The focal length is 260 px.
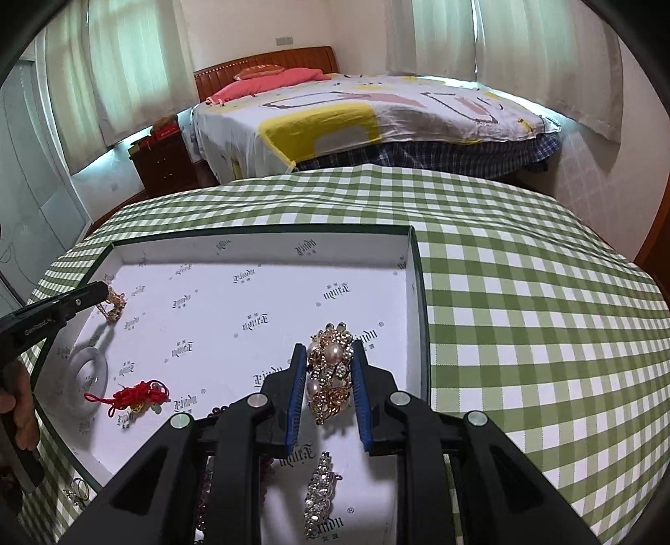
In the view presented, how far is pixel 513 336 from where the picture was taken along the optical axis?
0.442 ft

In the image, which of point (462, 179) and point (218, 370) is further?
point (462, 179)

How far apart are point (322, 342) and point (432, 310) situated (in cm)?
8.2

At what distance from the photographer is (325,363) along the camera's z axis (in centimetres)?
11.4

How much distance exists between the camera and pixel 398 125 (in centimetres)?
41.8

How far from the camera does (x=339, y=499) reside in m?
0.09

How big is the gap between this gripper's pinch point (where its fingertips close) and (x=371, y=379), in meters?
0.04

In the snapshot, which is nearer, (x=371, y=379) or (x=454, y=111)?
(x=371, y=379)

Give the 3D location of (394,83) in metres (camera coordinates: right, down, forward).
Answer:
(0.305, -0.910, 0.843)

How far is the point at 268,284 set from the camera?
0.19 m

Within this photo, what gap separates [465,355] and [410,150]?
470 mm

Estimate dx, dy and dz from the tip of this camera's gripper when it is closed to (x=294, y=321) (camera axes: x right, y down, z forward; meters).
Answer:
(-0.022, -0.015, 0.036)

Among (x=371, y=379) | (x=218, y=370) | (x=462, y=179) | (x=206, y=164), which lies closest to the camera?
(x=371, y=379)

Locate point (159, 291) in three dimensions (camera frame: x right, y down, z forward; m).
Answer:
(-0.155, 0.003, 0.203)

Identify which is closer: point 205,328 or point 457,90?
point 205,328

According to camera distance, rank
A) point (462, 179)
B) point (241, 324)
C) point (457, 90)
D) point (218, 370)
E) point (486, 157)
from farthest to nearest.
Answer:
point (457, 90) > point (486, 157) > point (462, 179) > point (241, 324) > point (218, 370)

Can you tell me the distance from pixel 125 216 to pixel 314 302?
1.741 ft

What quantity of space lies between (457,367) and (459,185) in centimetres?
27.7

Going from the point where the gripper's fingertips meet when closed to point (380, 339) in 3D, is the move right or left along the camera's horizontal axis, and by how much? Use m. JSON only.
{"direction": "right", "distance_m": 0.031}

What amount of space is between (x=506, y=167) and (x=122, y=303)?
109.9cm

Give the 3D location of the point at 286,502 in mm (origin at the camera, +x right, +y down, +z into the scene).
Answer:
(-20, 105, 92)

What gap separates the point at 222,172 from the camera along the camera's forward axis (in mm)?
831

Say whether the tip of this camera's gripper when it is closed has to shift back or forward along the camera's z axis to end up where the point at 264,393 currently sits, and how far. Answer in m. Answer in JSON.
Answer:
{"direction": "back", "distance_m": 0.048}

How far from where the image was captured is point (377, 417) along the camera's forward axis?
7.0 centimetres

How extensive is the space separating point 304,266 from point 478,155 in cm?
69.7

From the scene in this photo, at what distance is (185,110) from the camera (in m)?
1.52

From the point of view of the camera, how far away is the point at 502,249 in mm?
181
